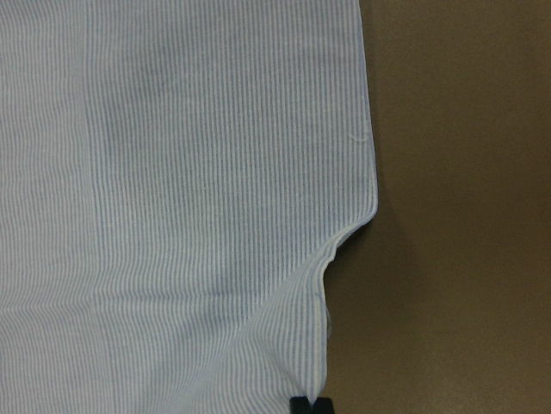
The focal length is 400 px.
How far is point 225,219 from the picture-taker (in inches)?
8.51

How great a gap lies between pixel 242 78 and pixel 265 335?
13.1 centimetres

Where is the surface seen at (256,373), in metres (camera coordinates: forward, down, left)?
(0.167, 0.070, 0.008)

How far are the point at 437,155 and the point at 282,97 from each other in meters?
0.085

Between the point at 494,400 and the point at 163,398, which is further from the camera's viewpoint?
the point at 163,398

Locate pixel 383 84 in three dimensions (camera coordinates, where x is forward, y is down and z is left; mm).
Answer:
(205, -62, -55)

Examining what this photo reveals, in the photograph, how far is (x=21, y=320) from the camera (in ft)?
0.774

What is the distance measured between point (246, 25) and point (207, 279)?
13.7cm

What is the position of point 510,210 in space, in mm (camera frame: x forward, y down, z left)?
(200, 2, -117)

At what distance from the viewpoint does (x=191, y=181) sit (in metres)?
0.220

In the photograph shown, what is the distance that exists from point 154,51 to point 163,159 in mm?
59

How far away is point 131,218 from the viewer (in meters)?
0.225

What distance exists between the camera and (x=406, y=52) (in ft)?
0.665

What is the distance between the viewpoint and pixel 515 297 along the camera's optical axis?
0.201 meters

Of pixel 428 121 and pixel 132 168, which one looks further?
pixel 132 168

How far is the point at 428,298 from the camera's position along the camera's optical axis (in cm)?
20.7

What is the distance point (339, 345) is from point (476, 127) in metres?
0.133

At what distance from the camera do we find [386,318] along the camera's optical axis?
0.689ft

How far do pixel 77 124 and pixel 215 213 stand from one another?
0.095 m

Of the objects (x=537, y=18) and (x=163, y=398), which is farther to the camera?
(x=163, y=398)

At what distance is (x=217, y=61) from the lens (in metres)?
0.214
